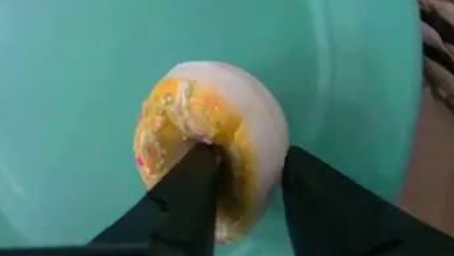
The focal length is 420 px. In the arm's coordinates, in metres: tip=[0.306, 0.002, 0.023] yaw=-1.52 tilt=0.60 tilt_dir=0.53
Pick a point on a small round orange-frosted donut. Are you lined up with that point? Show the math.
Small round orange-frosted donut: pixel (244, 127)
Where the gripper would land, going straight down: (254, 162)
Offset right in the picture ≈ 0.001 m
Offset up in the picture ≈ 0.008 m
Picture right, in the arm's axes = (cos(yaw), sin(yaw)) = (cos(-1.52), sin(-1.52)) = (0.051, -0.999)
Picture up, in the arm's axes = (-sin(yaw), cos(yaw)) = (0.999, 0.051)
Move = offset right × picture right + offset up × picture up = 0.001 × (0.051, -0.999) + 0.008 × (0.999, 0.051) = (0.008, -0.001) m
Target = tip + move = (0.306, 0.002) + (0.008, -0.001) = (0.314, 0.001) m
Distance to move = √(0.008² + (-0.001)²) = 0.008 m
Lined up (within 0.02 m)? 0.008 < 0.02, so yes
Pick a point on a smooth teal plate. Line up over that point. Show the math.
Smooth teal plate: pixel (3, 46)
Where the gripper would land, going straight down: (254, 162)
Offset right in the picture ≈ -0.101 m
Offset up in the picture ≈ 0.044 m
Picture right, in the arm's axes = (cos(yaw), sin(yaw)) = (cos(-1.52), sin(-1.52)) = (0.051, -0.999)
Picture up, in the arm's axes = (-sin(yaw), cos(yaw)) = (0.999, 0.051)
Move = offset right × picture right + offset up × picture up = -0.101 × (0.051, -0.999) + 0.044 × (0.999, 0.051) = (0.039, 0.103) m
Target = tip + move = (0.306, 0.002) + (0.039, 0.103) = (0.345, 0.105) m
Distance to move = √(0.039² + 0.103²) = 0.110 m
Lined up to begin with (within 0.02 m)? 0.110 ≥ 0.02, so no
